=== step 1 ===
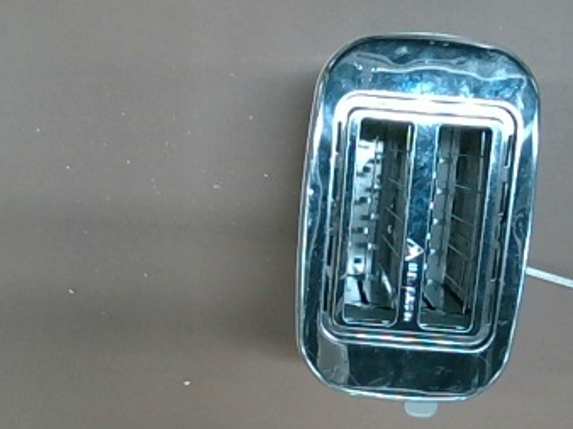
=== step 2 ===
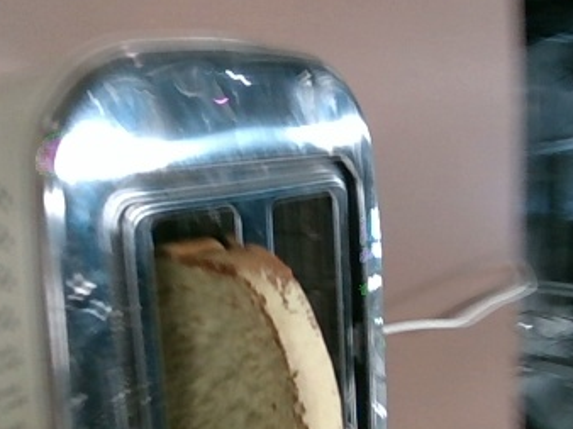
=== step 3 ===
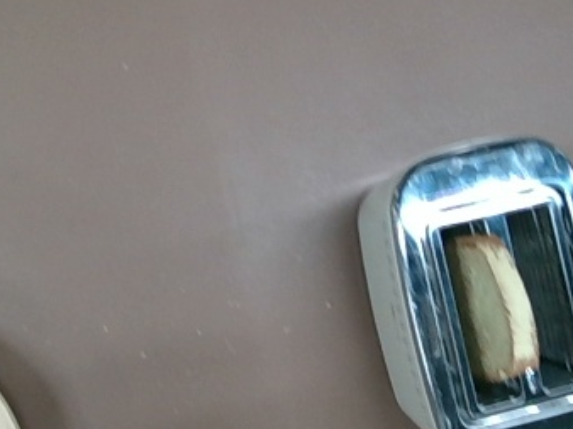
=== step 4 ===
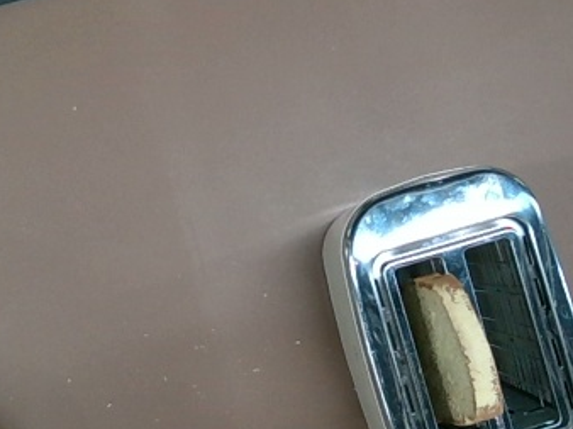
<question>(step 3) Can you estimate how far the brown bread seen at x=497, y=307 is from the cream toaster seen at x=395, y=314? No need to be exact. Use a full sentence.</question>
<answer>A straight line from the cream toaster seen at x=395, y=314 to the brown bread seen at x=497, y=307 would be 10 cm long.</answer>
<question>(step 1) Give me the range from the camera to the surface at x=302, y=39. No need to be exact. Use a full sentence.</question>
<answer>The range from the camera to the surface at x=302, y=39 is 61 cm.</answer>
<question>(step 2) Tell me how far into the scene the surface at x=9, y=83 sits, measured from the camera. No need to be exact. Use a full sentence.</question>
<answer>The distance between the camera and the surface at x=9, y=83 comes out to 24 cm.</answer>
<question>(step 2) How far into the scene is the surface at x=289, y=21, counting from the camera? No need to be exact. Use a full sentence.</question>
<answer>Seen from the camera, the surface at x=289, y=21 lies at a depth of 50 cm.</answer>
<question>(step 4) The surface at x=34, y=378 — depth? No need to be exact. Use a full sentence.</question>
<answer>By my estimate, the surface at x=34, y=378 is 62 cm from the camera.</answer>
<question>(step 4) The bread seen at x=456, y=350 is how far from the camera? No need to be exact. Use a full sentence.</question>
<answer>Along the camera's viewing axis, the bread seen at x=456, y=350 is 42 cm out.</answer>
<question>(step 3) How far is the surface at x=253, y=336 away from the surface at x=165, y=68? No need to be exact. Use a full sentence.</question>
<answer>The surface at x=253, y=336 and the surface at x=165, y=68 sit about 28 cm from each other.</answer>
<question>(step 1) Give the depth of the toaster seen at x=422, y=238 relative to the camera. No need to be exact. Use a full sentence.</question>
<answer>The picture puts the toaster seen at x=422, y=238 at a depth of 43 cm.</answer>
